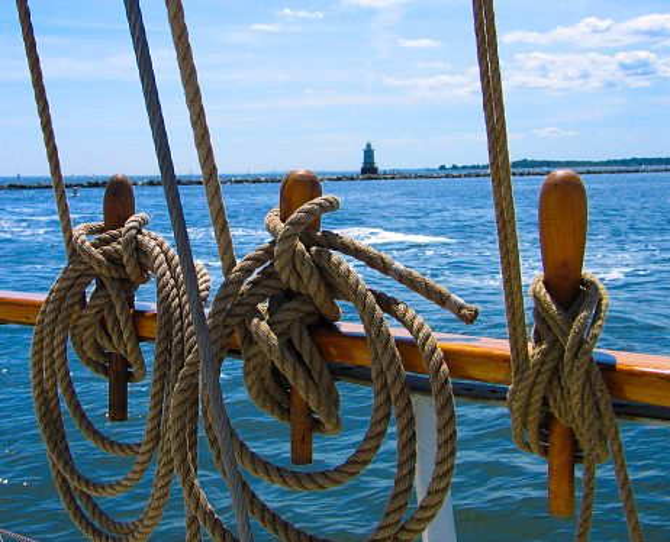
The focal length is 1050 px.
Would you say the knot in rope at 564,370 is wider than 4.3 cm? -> yes
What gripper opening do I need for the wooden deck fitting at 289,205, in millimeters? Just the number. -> 47
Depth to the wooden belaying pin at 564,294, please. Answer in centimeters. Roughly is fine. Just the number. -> 126
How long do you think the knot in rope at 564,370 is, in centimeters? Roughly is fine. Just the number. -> 22
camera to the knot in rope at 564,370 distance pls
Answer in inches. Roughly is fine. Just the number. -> 48
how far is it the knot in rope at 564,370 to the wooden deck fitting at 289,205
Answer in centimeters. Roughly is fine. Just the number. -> 42
